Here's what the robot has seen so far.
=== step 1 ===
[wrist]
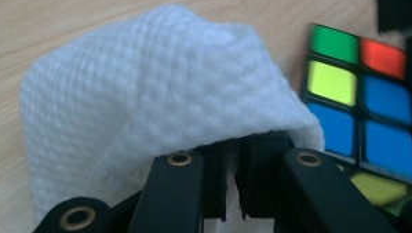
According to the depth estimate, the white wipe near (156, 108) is 7 cm from the camera.
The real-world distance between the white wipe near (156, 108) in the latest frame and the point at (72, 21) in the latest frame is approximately 13 cm.
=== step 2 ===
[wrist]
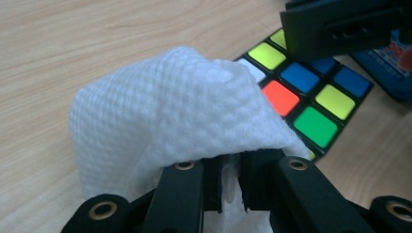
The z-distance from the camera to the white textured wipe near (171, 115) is 7 cm.
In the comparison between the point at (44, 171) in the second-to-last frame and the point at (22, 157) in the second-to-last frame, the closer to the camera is the point at (44, 171) in the second-to-last frame.
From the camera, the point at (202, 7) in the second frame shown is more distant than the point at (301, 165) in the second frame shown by 16 cm.
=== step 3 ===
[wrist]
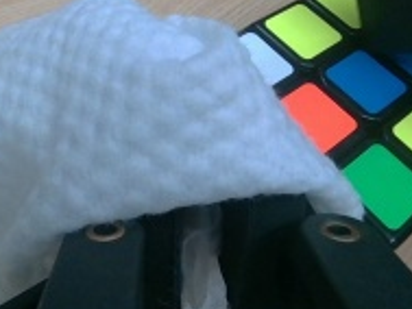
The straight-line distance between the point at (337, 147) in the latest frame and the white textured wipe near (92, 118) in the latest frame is 6 cm.
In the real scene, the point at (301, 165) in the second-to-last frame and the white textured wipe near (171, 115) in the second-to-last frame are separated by 4 cm, point to point.
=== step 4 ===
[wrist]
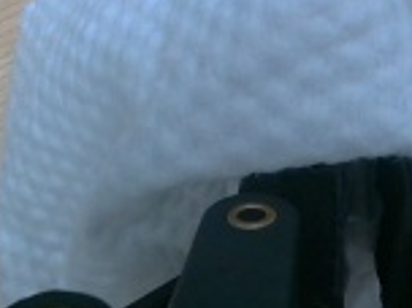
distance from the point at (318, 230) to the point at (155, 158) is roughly 2 cm
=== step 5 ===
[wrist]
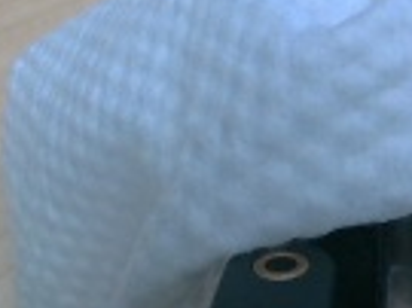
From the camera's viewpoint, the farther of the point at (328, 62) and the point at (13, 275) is the point at (13, 275).
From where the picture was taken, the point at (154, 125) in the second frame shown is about 7 cm away.
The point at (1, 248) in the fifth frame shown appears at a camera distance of 15 cm.
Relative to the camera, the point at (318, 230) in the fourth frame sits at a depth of 6 cm.
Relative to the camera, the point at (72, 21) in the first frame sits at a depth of 18 cm.
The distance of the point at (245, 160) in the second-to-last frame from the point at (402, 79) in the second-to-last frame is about 2 cm.
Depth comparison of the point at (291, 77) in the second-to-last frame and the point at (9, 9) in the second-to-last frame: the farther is the point at (9, 9) in the second-to-last frame.
